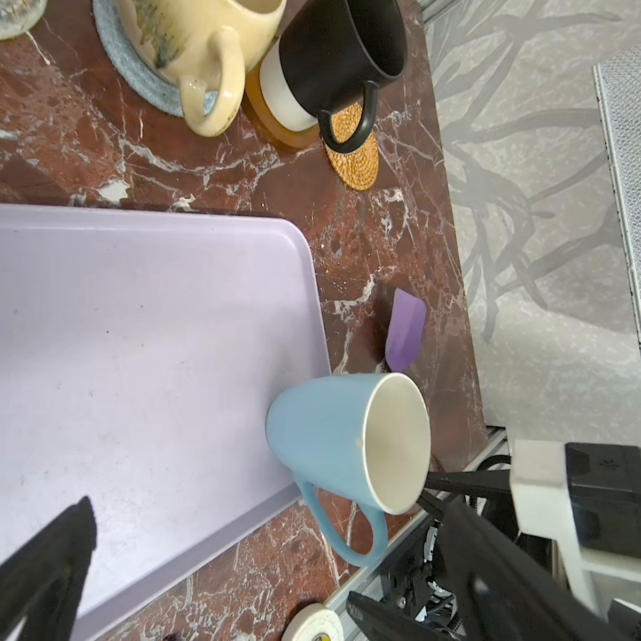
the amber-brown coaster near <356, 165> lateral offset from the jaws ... 10.9 centimetres to the right
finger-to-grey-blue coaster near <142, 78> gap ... 27.9 centimetres
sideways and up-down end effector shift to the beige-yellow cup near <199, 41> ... 3.6 centimetres to the left and 12.9 centimetres up
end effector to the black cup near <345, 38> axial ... 25.0 centimetres
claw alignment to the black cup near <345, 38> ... 5.9 centimetres to the right and 14.0 centimetres up
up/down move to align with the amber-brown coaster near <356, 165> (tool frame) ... 4.9 centimetres up
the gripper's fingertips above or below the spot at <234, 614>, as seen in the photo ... above
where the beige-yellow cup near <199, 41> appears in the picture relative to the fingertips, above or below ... above
